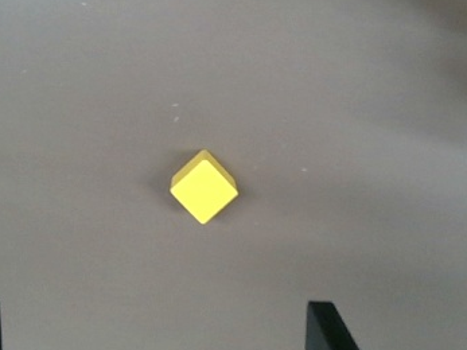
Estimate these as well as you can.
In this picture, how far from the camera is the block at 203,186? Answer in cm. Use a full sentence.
Looking through the camera, the block at 203,186 is about 51.6 centimetres away.

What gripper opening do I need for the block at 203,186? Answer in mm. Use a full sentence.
The breadth of the block at 203,186 is about 54 millimetres.

